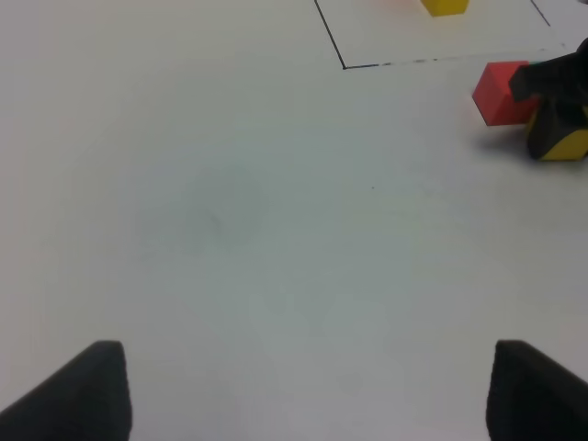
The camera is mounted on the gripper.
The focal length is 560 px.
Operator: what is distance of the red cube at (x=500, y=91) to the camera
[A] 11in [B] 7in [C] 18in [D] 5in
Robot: C
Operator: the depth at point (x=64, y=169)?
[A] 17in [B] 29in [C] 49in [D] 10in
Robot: A
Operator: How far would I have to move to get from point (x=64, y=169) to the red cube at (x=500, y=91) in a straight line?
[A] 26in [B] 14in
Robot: B
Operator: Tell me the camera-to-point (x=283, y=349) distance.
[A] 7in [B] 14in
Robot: B
